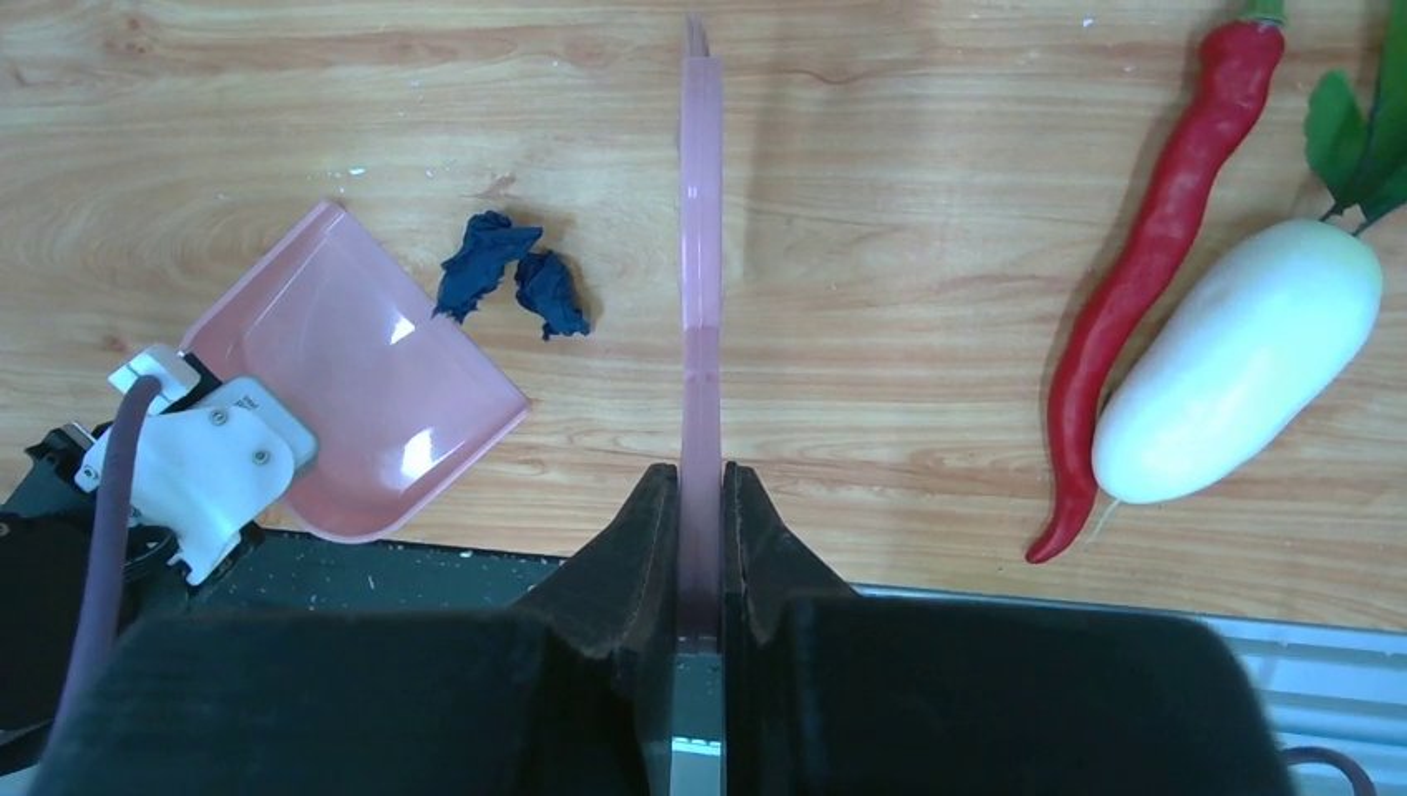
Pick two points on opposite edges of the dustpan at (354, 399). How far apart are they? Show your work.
True size ≈ 15.5 cm
Opposite edges: (241, 281), (441, 490)
Size in the image = √((441 - 241)² + (490 - 281)²) = 289 px
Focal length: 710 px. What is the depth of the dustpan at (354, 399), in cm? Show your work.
Depth = focal length · true size / size in the image = 710 · 15.5 / 289 = 38.1 cm
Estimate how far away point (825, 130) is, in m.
0.306
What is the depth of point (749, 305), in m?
0.339
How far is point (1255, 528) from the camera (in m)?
0.335
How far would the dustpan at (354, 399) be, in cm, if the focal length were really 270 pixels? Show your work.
Depth = focal length · true size / size in the image = 270 · 15.5 / 289 = 14.5 cm
